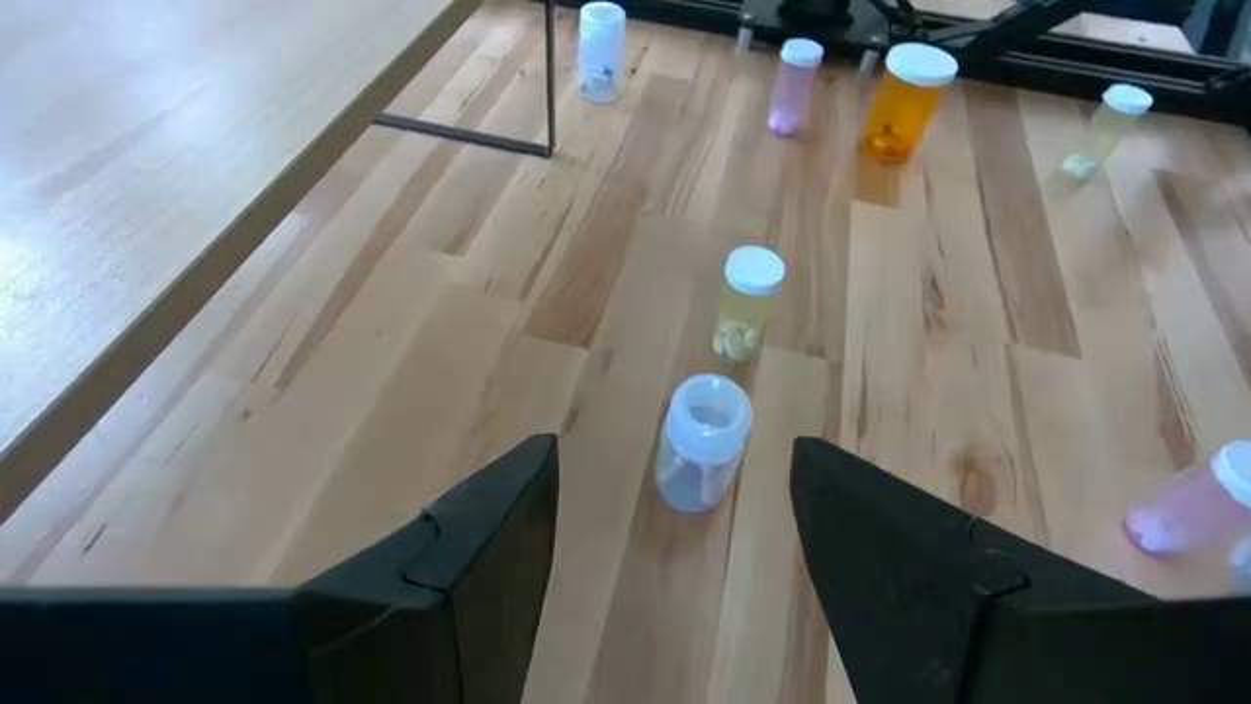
If y increases upward from the bottom of the image, is the y of the white cap at 753,264 minus the y of the pale lavender bottle at 802,49 positive or negative?
Answer: negative
Is the orange bottle at 923,67 closer to the right or left edge of the photo?
Answer: right
